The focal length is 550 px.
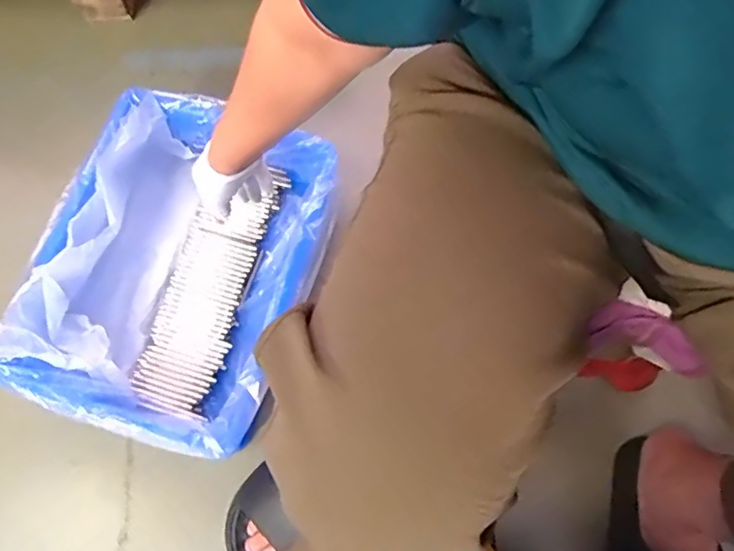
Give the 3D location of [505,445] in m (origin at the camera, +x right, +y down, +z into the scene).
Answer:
(0.061, 0.076, 0.253)

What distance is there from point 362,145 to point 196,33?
1.333ft

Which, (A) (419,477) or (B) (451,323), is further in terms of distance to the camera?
(B) (451,323)

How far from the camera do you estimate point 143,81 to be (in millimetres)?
849

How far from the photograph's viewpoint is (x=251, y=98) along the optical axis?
1.494ft

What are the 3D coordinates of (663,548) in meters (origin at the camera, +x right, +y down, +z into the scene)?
(0.313, 0.290, 0.614)

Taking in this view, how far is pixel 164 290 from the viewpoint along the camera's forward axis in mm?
716

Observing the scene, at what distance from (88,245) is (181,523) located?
0.35 meters

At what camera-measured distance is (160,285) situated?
72.8 centimetres

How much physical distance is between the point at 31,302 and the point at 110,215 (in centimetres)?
13.6

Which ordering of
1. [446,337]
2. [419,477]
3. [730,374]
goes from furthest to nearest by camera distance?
1. [730,374]
2. [446,337]
3. [419,477]

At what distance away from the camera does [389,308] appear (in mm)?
289

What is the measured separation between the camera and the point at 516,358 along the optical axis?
0.27 m

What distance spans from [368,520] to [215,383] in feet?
1.54

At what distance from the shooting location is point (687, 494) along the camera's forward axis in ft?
1.87

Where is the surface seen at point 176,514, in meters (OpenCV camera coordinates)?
(-0.234, 0.294, 0.657)

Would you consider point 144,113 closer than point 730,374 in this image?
No

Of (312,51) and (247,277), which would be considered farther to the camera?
(247,277)

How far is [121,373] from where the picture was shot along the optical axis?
652 millimetres

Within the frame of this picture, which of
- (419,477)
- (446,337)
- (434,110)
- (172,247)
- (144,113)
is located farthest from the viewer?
(172,247)

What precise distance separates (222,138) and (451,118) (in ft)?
0.80

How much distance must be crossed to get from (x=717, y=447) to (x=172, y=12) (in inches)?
39.76

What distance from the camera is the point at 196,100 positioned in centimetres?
69.8
